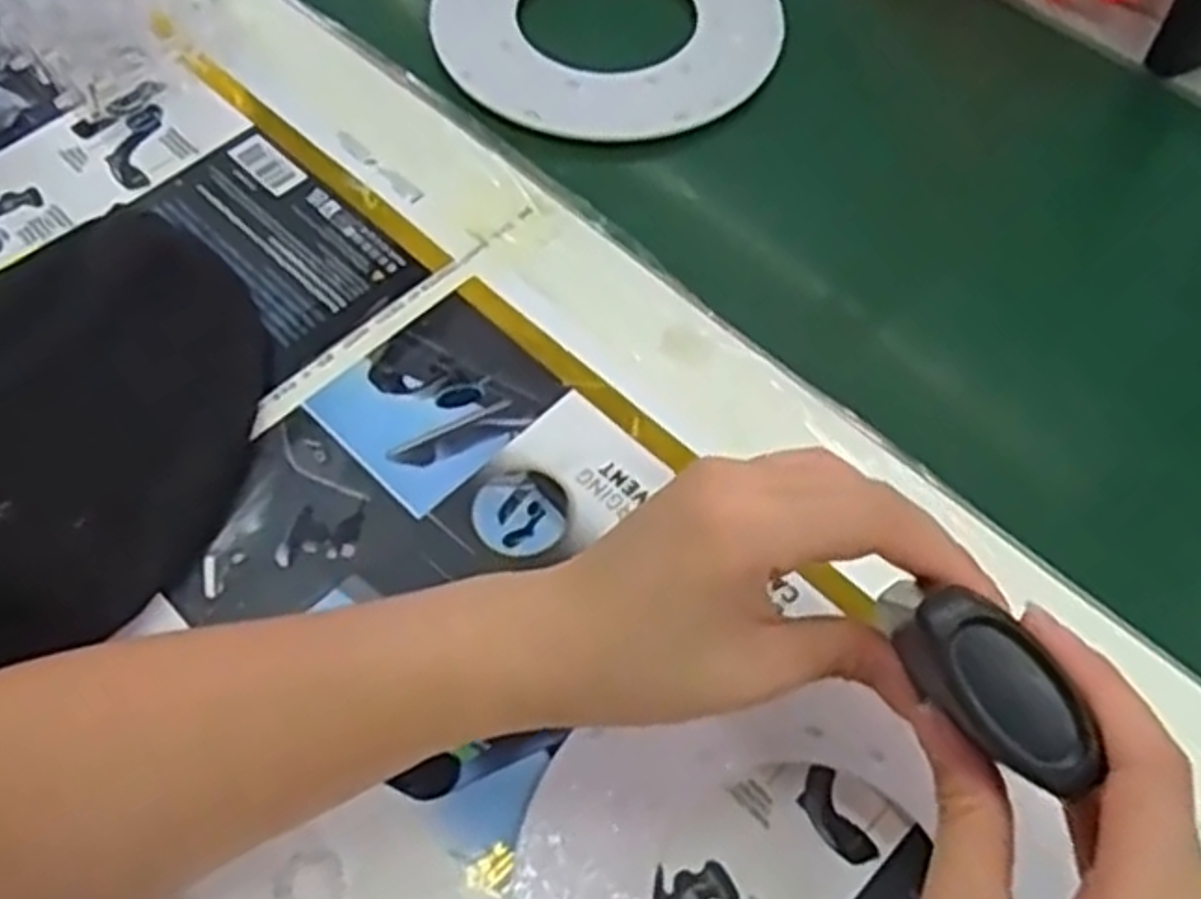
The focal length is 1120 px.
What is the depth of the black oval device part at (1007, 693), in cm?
26.8
